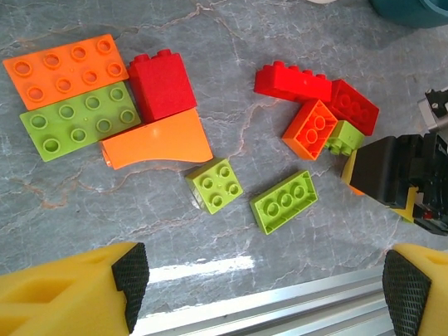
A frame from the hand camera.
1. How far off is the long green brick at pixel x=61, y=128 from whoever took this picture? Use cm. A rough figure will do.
Around 20cm.
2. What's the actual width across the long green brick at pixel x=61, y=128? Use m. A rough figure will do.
Roughly 0.03m.
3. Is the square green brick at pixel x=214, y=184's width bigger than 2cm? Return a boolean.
True
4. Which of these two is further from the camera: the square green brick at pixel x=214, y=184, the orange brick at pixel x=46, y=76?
The square green brick is farther.
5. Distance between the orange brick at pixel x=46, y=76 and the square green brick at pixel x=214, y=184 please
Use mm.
About 129mm.
